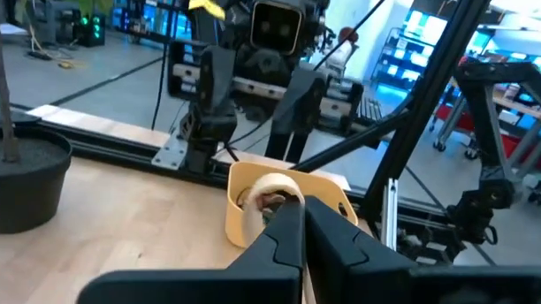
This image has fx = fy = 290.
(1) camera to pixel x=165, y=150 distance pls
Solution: Judging by eye, pixel x=165, y=150 is 58.0 cm from the camera.
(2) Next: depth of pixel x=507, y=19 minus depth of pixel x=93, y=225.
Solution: Pixel x=507, y=19 is more remote from the camera than pixel x=93, y=225 by 351.5 cm.
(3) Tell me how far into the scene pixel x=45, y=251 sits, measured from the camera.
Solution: Pixel x=45, y=251 has a depth from the camera of 34.3 cm.
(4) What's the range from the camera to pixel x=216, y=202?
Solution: The image puts pixel x=216, y=202 at a depth of 51.5 cm.
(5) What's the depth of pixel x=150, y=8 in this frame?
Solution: From where the picture was taken, pixel x=150, y=8 is about 465.7 cm away.
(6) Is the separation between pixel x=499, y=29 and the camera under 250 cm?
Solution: no
